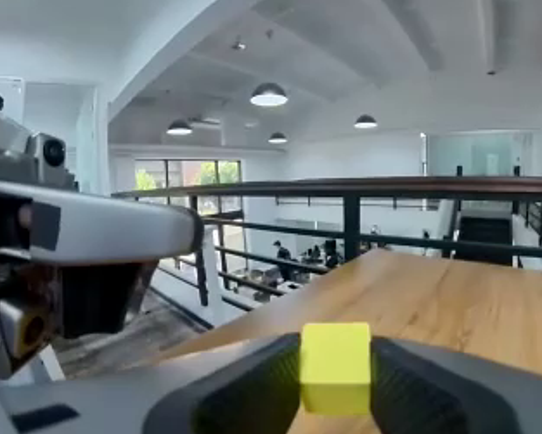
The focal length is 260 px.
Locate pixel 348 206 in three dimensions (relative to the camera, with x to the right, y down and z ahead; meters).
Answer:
(0.305, -0.041, 1.003)

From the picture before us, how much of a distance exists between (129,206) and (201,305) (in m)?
2.13

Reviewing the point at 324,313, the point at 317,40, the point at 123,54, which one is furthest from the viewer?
the point at 317,40

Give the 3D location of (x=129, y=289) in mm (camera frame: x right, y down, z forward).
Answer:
(-86, 42, 152)

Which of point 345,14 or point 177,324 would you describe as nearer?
point 177,324

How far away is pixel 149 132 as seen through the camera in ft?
19.02

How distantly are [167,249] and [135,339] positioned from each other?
2170 mm

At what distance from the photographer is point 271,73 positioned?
16.145 ft

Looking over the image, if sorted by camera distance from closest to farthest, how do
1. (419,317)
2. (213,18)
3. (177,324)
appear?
(419,317) → (213,18) → (177,324)

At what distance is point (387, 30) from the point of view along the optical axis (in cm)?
337.0

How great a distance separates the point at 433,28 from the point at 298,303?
16.292 feet

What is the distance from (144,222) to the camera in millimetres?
116

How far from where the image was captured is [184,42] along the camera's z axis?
6.175 feet

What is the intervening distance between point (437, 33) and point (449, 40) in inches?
12.79

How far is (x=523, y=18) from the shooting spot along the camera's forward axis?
6.895ft

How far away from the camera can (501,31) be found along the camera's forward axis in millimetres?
2615

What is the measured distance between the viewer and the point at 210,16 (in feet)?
5.05

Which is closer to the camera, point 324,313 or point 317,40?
point 324,313

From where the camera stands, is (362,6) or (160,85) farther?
(160,85)

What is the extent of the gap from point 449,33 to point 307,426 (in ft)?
17.43

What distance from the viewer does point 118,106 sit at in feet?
10.76

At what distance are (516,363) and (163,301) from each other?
2.58 m

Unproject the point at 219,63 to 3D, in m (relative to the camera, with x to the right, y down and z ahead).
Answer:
(-1.061, -2.808, 4.530)
